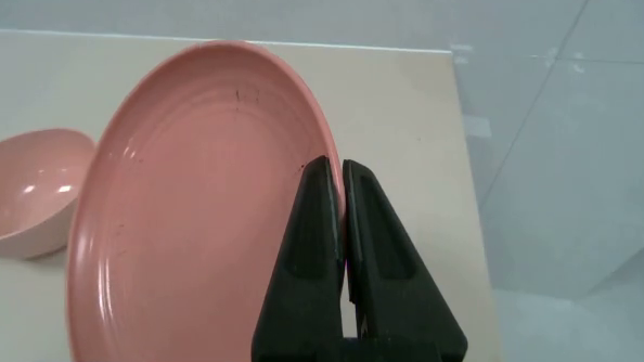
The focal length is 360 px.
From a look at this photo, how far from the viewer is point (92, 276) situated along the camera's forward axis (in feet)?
0.616

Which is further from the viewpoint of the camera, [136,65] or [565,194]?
[565,194]

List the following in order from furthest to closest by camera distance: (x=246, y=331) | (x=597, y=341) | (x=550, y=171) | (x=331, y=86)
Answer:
(x=597, y=341), (x=550, y=171), (x=331, y=86), (x=246, y=331)

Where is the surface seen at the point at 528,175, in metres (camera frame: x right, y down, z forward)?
(0.459, -0.014, 0.798)

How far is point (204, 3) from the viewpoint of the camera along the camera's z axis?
1.980 ft

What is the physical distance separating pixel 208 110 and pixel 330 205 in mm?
106

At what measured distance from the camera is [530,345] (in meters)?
1.077

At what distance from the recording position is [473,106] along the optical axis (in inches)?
27.06

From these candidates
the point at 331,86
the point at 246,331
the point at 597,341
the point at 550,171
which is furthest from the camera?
the point at 597,341

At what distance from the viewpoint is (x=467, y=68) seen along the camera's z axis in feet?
2.074

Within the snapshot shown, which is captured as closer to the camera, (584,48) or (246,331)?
(246,331)

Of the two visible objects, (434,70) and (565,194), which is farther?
(565,194)

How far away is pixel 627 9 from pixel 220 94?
0.656 m

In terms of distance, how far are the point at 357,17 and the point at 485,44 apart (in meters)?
0.220

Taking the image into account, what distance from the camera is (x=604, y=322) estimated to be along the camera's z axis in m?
1.115

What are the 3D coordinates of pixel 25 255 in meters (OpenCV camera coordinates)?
(-0.277, 0.069, 0.317)

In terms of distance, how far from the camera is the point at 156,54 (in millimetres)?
637

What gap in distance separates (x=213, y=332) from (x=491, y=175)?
2.590ft

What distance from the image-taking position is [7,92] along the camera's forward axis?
1.898 feet

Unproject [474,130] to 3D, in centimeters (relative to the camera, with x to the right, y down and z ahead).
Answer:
(30.7, -10.3, 72.2)

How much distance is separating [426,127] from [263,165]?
0.413 metres

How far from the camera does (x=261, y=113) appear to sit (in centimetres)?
16.1

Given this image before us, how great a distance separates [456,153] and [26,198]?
20.79 inches
